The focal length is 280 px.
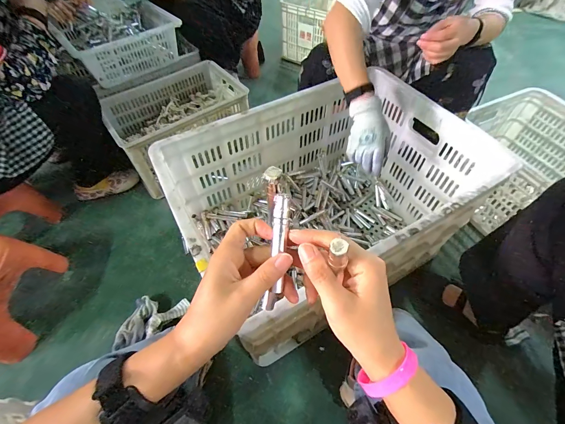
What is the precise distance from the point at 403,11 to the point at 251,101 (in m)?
0.874

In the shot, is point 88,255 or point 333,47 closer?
point 333,47

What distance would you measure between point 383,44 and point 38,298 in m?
1.236

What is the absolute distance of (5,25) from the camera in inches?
31.24

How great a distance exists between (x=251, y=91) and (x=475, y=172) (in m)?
1.140

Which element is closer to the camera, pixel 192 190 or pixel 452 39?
pixel 452 39

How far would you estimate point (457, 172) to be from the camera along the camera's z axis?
0.711 metres

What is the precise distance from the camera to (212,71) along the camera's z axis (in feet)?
3.586

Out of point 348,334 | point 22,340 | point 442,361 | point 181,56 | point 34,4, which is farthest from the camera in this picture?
point 181,56

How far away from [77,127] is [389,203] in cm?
113.0

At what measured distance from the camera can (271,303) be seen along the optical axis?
1.056 ft

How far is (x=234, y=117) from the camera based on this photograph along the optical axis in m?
0.682

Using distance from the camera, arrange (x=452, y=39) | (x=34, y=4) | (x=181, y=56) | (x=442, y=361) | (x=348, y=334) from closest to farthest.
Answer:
1. (x=348, y=334)
2. (x=442, y=361)
3. (x=452, y=39)
4. (x=34, y=4)
5. (x=181, y=56)

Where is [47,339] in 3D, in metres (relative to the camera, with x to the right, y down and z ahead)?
(-0.615, 0.334, 0.740)

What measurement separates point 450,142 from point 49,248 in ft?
3.816

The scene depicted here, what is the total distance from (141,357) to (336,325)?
0.168 metres

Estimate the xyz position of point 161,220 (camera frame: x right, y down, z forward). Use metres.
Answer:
(-0.423, 0.030, 0.985)

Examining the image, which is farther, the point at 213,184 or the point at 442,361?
the point at 213,184

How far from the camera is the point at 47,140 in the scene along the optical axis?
0.789m

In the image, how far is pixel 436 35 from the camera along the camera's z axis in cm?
59.2

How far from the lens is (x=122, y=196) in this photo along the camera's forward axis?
106.2 cm

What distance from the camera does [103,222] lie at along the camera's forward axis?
39.59 inches

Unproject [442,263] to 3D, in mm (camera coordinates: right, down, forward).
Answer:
(509, 162, 898)
